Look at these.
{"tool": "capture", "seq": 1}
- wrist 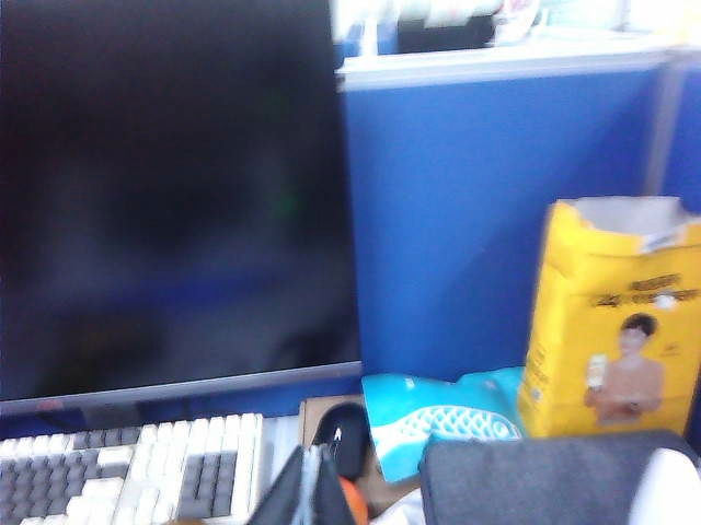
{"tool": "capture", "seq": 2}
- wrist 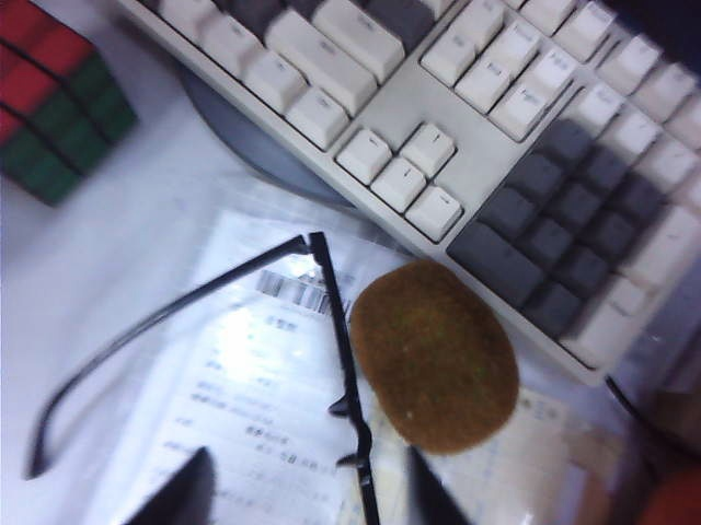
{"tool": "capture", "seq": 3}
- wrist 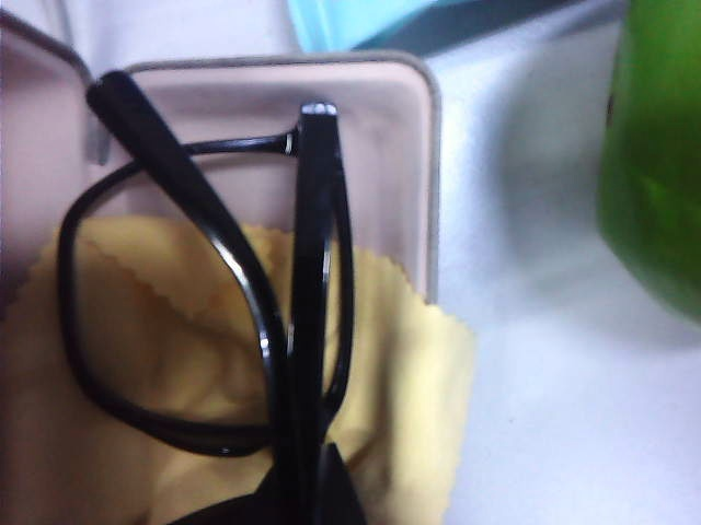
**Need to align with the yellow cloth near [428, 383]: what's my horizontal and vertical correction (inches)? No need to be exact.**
right 1 / up 0

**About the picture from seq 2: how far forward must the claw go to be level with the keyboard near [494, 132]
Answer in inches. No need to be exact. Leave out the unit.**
6

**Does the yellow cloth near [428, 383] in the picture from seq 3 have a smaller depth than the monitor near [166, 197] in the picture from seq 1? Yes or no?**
yes

